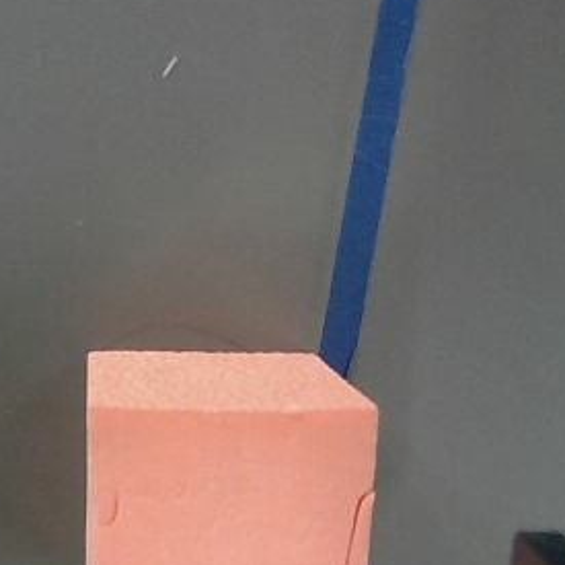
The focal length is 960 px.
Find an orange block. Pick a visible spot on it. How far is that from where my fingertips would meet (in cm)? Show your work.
Where the fingertips would meet: at (217, 560), depth ≈ 15.9 cm
Orange block: at (229, 483), depth ≈ 19.6 cm
Forward = object depth − fingertip depth = 19.6 − 15.9 = 3.7 cm
Right of the fingertips ≈ 0.5 cm
Down from the fingertips ≈ -0.7 cm
Straight-line distance = √(forward² + right² + down²) = √(3.7² + 0.5² + (-0.7)²) = 3.8 cm
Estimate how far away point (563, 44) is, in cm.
24.7
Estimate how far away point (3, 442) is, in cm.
25.2
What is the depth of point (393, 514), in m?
0.262
